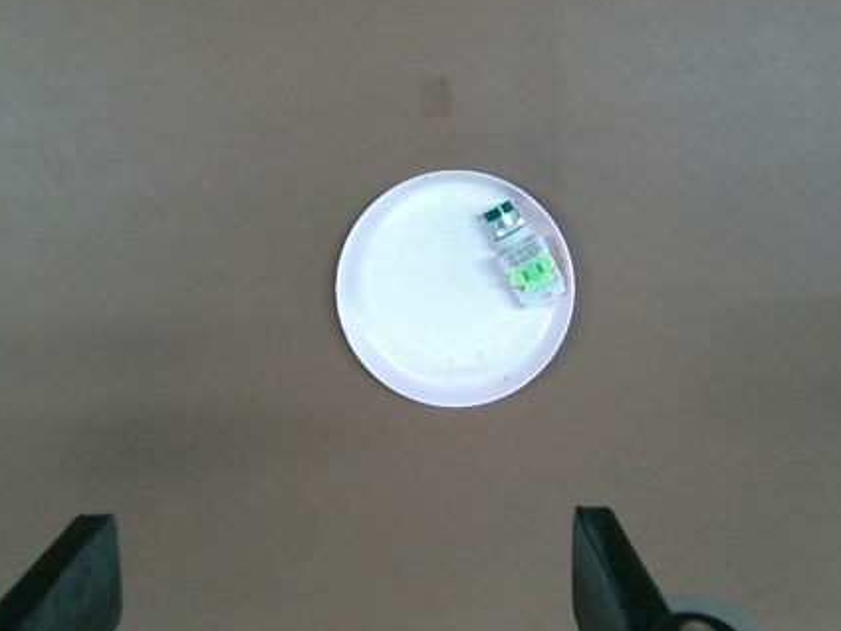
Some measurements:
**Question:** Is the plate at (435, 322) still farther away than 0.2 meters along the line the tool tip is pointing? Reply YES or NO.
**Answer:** YES

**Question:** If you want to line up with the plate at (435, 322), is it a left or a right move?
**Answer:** right

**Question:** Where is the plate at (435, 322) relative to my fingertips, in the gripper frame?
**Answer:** right by 0.038 meters, then down by 0.044 meters, then forward by 0.439 meters

